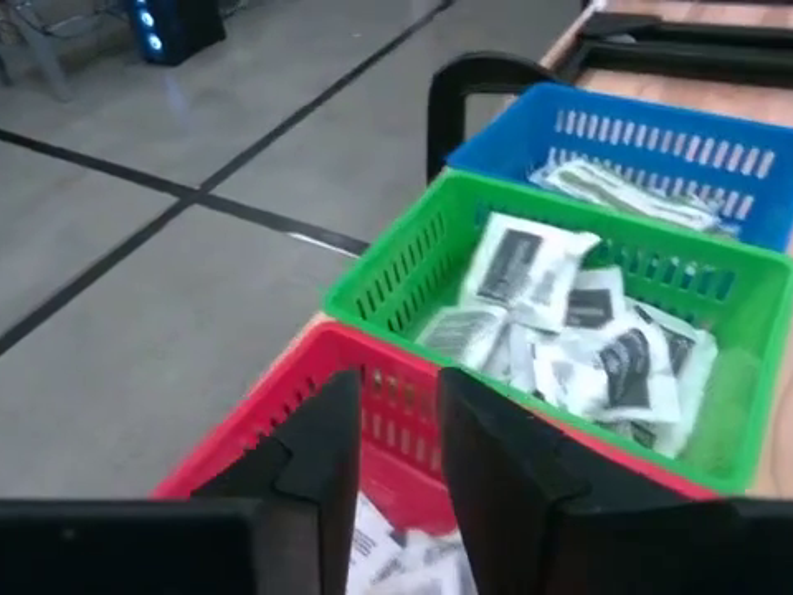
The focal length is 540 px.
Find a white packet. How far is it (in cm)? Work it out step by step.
Pixel: (522, 271)
Edges: (510, 310), (545, 226)
Apparent span = √((545 − 510)² + (310 − 226)²) = 91 px
True span ≈ 4.4 cm
Depth = focal length × true span ÷ apparent span = 540 × 4.4 ÷ 91 = 26.1 cm
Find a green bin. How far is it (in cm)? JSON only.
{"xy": [717, 281], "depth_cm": 22.0}
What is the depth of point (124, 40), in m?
3.584
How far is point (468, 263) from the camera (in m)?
0.287
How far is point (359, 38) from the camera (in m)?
3.103
